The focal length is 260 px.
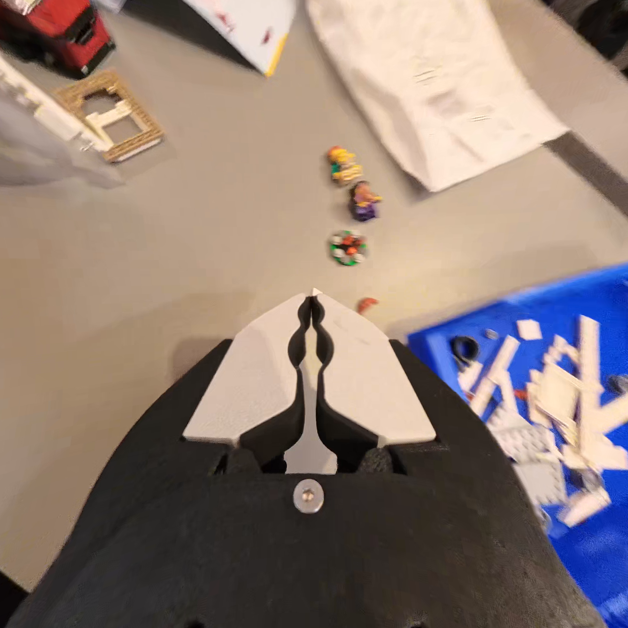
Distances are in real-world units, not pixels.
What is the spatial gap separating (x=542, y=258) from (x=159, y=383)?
371 millimetres

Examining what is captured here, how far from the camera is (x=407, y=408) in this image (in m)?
0.07

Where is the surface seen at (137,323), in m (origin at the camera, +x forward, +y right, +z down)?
(0.194, -0.131, 0.007)

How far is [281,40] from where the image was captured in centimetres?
25.8

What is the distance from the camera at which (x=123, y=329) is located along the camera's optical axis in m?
0.19

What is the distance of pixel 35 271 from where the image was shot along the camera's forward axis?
0.618ft

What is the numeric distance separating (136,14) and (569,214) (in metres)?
0.47

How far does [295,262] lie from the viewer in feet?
0.74

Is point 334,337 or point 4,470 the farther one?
point 4,470

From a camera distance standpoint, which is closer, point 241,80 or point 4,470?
point 4,470

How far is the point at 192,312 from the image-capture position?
0.665 ft

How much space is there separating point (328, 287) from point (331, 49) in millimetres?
238

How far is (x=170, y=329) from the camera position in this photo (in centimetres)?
19.8

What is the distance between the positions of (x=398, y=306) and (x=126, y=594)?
22.6 centimetres

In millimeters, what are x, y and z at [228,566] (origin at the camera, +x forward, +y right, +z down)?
(41, -13, 40)

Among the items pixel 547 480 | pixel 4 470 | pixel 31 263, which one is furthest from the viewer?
pixel 547 480

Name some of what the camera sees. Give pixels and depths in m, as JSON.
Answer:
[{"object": "blue bin", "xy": [438, 343], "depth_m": 0.177}]

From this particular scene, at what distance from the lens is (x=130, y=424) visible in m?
0.18
